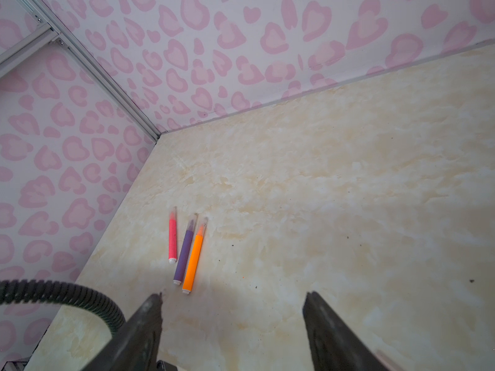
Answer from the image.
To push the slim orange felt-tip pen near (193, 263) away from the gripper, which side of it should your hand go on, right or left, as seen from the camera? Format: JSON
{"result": "right"}

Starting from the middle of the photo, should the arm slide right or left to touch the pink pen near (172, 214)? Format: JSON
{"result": "left"}

